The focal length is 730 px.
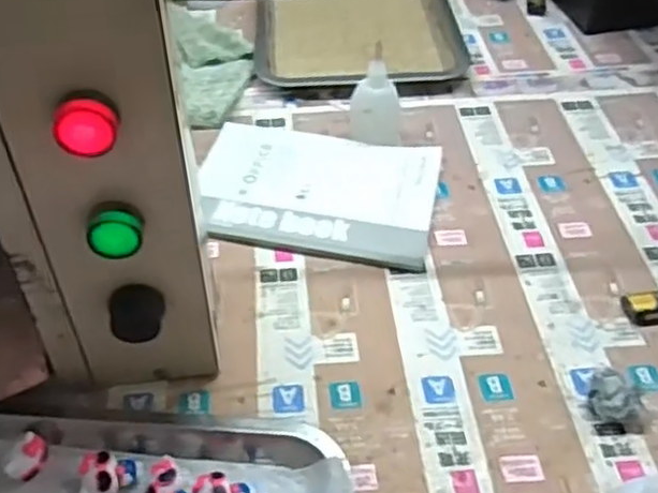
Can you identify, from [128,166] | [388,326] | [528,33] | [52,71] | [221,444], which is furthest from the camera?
[528,33]

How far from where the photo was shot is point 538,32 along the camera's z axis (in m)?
0.774

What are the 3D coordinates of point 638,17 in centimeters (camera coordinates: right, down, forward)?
(29.4, -22.0, 70.9)

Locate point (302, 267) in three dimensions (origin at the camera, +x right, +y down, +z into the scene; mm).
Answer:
(-21, 15, 547)

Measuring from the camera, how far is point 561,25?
77.7 centimetres

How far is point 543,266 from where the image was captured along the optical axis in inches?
21.70

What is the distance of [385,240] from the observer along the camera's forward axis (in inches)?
22.14

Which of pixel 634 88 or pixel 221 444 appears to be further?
pixel 634 88

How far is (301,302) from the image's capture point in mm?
523

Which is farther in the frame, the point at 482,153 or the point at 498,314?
the point at 482,153

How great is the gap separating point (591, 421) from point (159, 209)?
11.40 inches

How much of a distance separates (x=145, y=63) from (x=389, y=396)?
26.3 cm

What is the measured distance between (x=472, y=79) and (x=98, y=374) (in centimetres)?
45.5

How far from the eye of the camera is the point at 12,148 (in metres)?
0.334

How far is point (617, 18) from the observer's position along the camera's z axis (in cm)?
72.6

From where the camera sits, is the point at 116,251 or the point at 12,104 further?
the point at 116,251

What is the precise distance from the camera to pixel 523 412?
0.469 meters

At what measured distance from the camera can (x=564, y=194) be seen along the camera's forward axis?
0.606 meters

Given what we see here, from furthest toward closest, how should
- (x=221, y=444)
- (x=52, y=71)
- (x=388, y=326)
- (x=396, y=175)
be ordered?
1. (x=396, y=175)
2. (x=388, y=326)
3. (x=221, y=444)
4. (x=52, y=71)

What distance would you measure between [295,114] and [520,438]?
14.14 inches

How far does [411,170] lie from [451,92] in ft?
0.409

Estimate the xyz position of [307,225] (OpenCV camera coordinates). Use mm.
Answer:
(-17, -17, 566)

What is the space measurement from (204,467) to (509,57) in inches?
20.34
